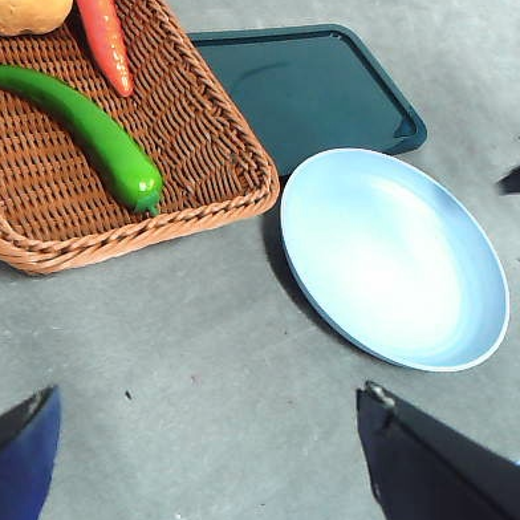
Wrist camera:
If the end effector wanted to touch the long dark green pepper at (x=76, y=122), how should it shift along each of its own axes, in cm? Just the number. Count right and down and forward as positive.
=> -8.7, -3.2, 28.5
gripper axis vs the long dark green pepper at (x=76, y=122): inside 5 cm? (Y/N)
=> N.
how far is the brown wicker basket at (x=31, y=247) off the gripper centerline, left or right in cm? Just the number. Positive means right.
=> -9.0
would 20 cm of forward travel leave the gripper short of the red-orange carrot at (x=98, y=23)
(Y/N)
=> Y.
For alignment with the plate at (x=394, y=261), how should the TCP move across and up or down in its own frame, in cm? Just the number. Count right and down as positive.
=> 14.5, 8.1
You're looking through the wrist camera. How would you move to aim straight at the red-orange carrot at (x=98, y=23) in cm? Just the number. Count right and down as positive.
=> -8.0, -9.4
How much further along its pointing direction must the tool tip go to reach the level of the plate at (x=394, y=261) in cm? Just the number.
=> 33.9
